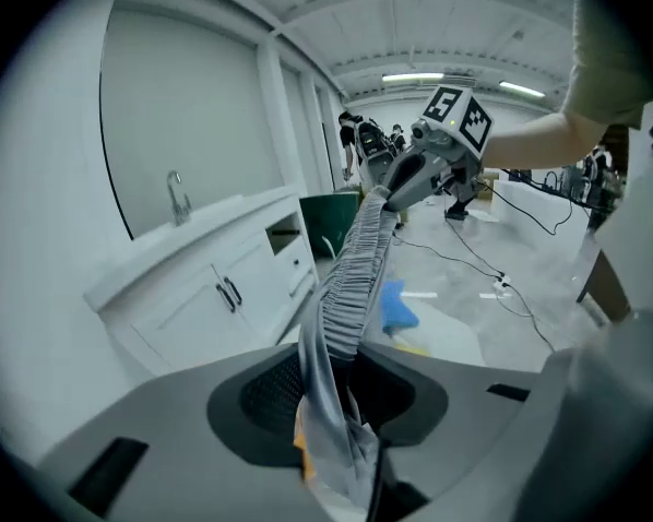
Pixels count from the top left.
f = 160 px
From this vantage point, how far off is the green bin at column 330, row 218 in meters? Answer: 1.45 metres
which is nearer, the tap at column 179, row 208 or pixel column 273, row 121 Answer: the tap at column 179, row 208
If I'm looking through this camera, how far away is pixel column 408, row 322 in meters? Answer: 0.59 metres
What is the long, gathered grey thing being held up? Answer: Fabric
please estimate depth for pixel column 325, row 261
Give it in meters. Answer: 1.66 metres
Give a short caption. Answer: Gripper lifting grey cloth in a workshop
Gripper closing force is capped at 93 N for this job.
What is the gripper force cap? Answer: The gripper closing force is capped at 93 N.
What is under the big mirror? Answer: A white cabinet with two black-handled doors is under the mirror.
